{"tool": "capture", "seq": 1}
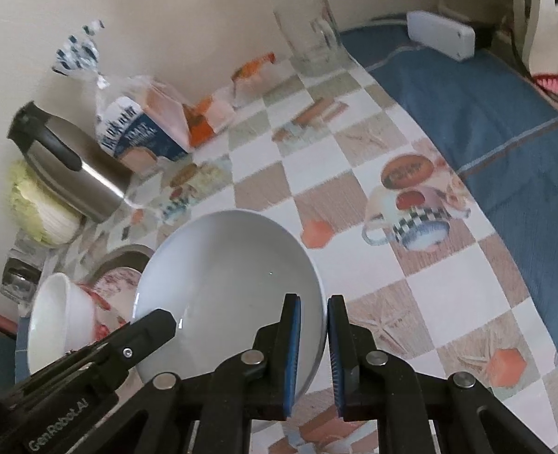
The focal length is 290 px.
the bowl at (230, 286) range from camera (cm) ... 16.7
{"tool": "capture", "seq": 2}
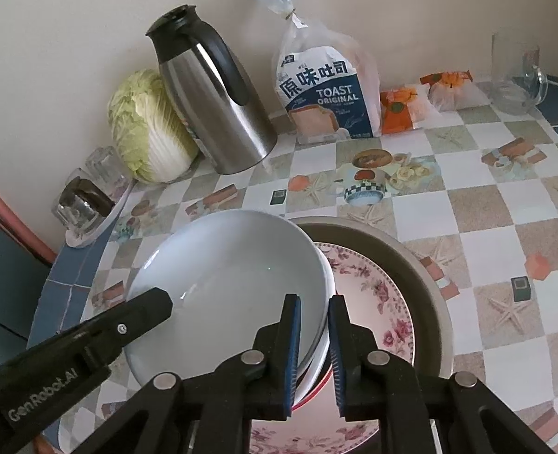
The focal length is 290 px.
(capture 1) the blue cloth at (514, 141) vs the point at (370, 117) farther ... point at (370, 117)
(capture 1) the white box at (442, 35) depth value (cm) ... 28.3
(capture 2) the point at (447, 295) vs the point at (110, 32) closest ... point at (447, 295)
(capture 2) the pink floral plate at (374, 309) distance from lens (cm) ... 21.0
